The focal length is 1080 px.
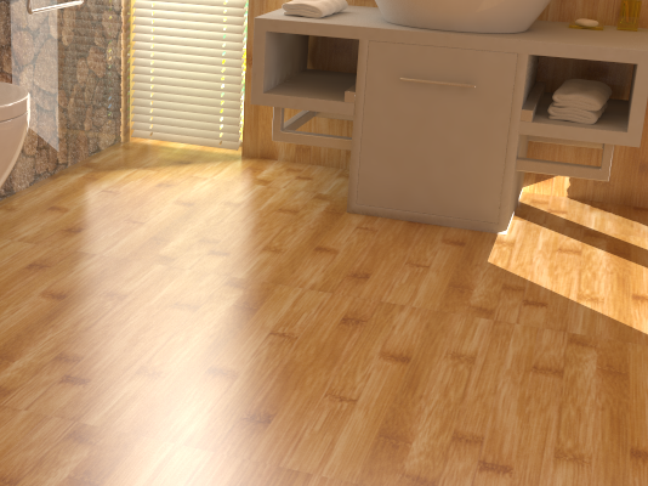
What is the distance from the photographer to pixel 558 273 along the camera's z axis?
2.94 metres

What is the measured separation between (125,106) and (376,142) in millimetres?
1145

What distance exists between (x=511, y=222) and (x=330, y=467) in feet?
5.26

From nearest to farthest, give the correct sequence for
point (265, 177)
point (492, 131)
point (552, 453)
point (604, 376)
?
point (552, 453)
point (604, 376)
point (492, 131)
point (265, 177)

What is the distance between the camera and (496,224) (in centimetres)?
322

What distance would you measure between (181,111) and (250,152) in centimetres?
30

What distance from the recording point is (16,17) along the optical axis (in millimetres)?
3095

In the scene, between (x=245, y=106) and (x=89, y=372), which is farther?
(x=245, y=106)

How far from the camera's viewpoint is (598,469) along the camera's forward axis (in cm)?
198

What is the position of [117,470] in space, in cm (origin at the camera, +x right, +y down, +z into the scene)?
(-36, 39, 184)

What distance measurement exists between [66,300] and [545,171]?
145 centimetres

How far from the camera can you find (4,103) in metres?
2.18

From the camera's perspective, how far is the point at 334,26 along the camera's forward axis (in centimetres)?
317

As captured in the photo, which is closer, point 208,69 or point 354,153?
point 354,153

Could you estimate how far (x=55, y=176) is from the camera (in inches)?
137

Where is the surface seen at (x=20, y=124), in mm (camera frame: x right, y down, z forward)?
(-643, -251, 2230)

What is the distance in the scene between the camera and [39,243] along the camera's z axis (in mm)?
2885

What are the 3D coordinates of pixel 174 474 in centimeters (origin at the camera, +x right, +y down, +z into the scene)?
(-26, 40, 185)

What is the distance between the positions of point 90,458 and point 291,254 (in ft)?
3.84

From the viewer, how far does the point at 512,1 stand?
10.1 ft

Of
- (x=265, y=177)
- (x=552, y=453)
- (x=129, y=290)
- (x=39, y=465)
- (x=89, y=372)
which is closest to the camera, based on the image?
(x=39, y=465)

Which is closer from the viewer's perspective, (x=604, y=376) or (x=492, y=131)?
(x=604, y=376)

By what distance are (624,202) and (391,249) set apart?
986mm
